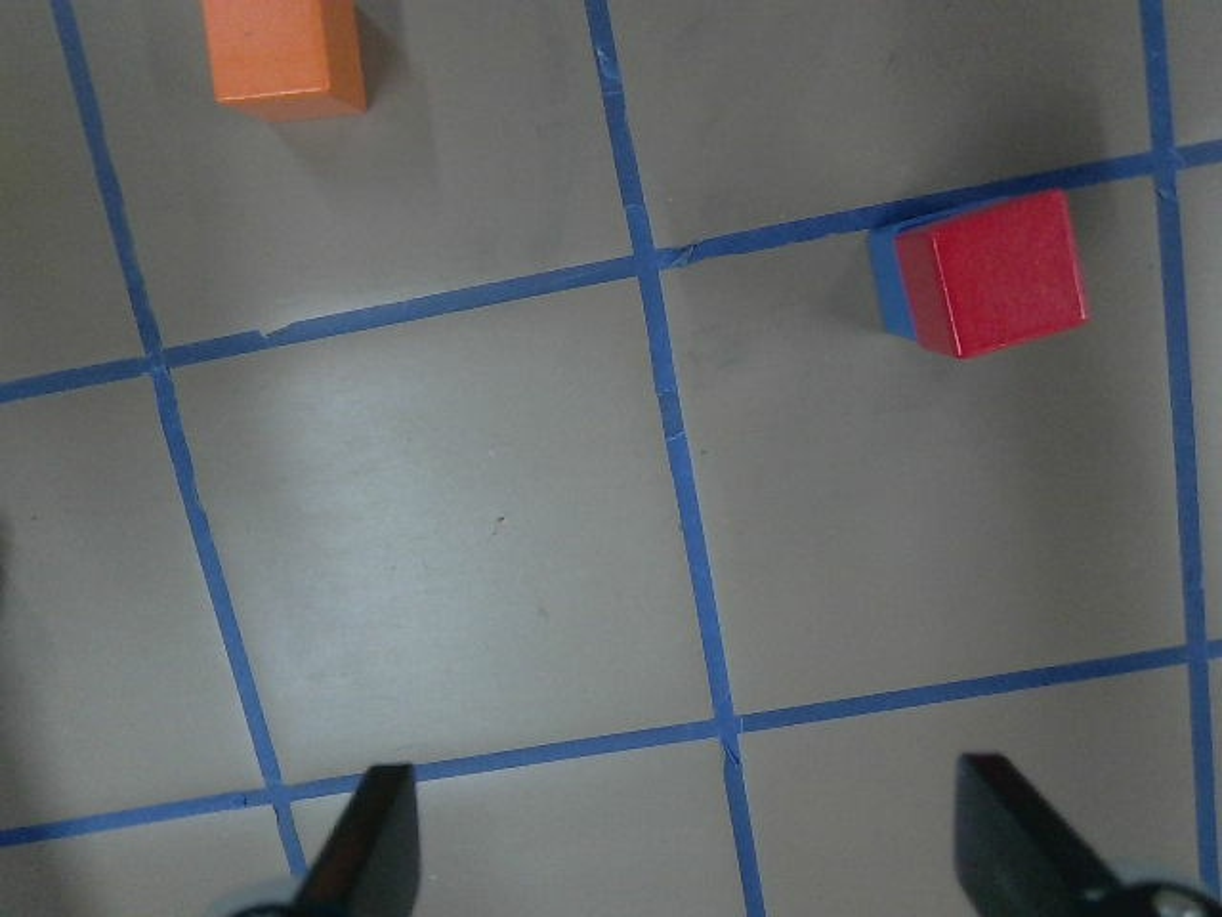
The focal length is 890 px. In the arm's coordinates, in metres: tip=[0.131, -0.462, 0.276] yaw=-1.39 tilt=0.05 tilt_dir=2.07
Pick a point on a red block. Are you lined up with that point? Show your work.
Red block: pixel (995, 274)
Going straight down, the gripper lands at: (669, 502)
Offset right in the image ~ 0.118 m
Offset up in the image ~ 0.100 m
Image right, in the arm's axes = (cos(yaw), sin(yaw)) = (cos(-1.39), sin(-1.39)) = (0.180, -0.984)
Image up, in the arm's axes = (-sin(yaw), cos(yaw)) = (0.984, 0.180)
Move = offset right * image right + offset up * image up = 0.118 * (0.180, -0.984) + 0.100 * (0.984, 0.180) = (0.120, -0.098) m
Goal = tip + move = (0.131, -0.462) + (0.120, -0.098) = (0.251, -0.560) m
Length of the move = sqrt(0.120**2 + (-0.098)**2) = 0.155 m
Lined up (within 0.02 m)? 0.155 >= 0.02, so no
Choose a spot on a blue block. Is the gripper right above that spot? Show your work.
Blue block: pixel (888, 281)
Going straight down, the gripper lands at: (669, 502)
Offset right in the image ~ 0.097 m
Offset up in the image ~ 0.102 m
Image right, in the arm's axes = (cos(yaw), sin(yaw)) = (cos(-1.39), sin(-1.39)) = (0.180, -0.984)
Image up, in the arm's axes = (-sin(yaw), cos(yaw)) = (0.984, 0.180)
Move = offset right * image right + offset up * image up = 0.097 * (0.180, -0.984) + 0.102 * (0.984, 0.180) = (0.118, -0.077) m
Goal = tip + move = (0.131, -0.462) + (0.118, -0.077) = (0.249, -0.539) m
Length of the move = sqrt(0.118**2 + (-0.077)**2) = 0.141 m
Lined up (within 0.02 m)? 0.141 >= 0.02, so no
